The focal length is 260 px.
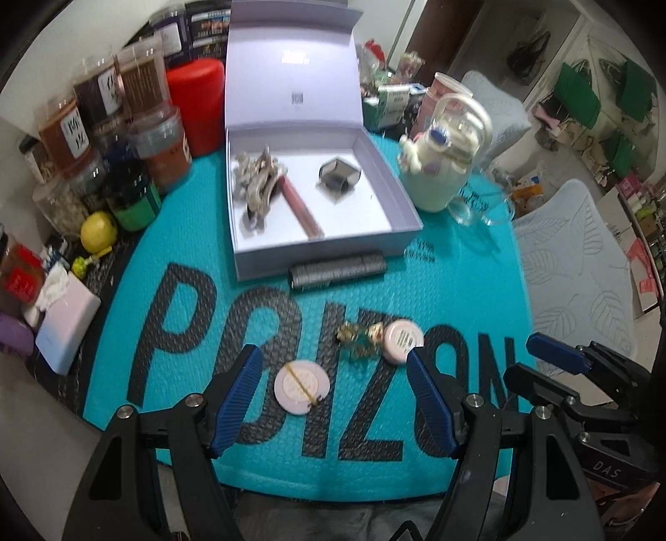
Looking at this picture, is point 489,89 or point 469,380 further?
point 489,89

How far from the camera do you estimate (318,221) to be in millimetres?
330

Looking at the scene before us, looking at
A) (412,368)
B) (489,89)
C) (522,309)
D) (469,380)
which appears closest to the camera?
(412,368)

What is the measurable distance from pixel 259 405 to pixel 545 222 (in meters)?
0.681

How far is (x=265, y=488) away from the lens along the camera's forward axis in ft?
0.609

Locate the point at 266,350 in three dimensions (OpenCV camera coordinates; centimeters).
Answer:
(-6.8, 7.1, 25.1)

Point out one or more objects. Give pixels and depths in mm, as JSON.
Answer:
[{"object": "small dark case", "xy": [337, 176], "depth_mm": 334}, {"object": "lavender box", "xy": [329, 253], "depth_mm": 284}, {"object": "pink stick", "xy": [301, 206], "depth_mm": 319}, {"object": "worktop", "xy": [479, 291], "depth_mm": 349}]

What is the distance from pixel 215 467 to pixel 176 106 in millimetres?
437

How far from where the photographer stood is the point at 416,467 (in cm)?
22.1

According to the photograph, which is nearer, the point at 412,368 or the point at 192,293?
the point at 412,368

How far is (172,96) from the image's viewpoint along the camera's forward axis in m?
0.226

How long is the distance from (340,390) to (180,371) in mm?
169

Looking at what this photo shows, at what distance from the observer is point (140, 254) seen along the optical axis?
0.260 metres

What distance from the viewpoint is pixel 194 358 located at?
0.228 meters

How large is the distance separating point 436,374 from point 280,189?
12.36 inches

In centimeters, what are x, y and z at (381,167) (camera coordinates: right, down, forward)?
(7.4, -16.9, 34.7)

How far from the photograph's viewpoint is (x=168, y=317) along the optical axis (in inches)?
9.38

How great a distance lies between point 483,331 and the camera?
32.0 centimetres
